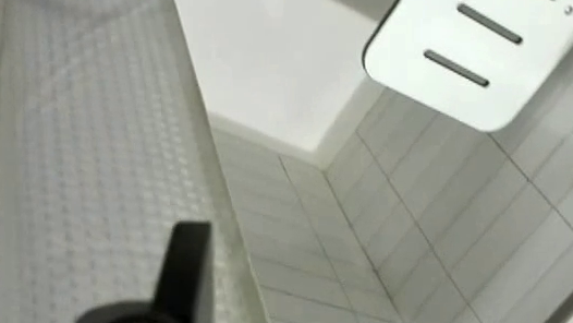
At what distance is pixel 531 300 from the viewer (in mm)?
1338

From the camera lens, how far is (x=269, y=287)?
140.6 cm

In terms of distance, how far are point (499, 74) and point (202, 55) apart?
0.730 m

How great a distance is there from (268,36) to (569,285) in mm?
902

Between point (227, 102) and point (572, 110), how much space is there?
32.79 inches

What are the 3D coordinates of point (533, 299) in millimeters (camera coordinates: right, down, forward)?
(414, 232, 1340)

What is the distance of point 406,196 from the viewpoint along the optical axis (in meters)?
1.694

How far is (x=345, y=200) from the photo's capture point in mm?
1877

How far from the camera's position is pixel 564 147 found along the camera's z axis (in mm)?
1380

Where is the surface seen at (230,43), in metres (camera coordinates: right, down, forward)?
(-0.129, -0.272, 1.840)

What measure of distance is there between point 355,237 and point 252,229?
1.038 ft

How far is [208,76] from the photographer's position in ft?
6.135

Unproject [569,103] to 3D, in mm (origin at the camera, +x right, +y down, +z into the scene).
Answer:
(494, -102, 1399)

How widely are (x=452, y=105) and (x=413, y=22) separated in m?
0.195

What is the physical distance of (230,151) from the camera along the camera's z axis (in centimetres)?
179.0

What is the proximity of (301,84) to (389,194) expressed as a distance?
1.252 feet

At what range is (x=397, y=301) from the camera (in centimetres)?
160.7

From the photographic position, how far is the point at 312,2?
6.036 ft
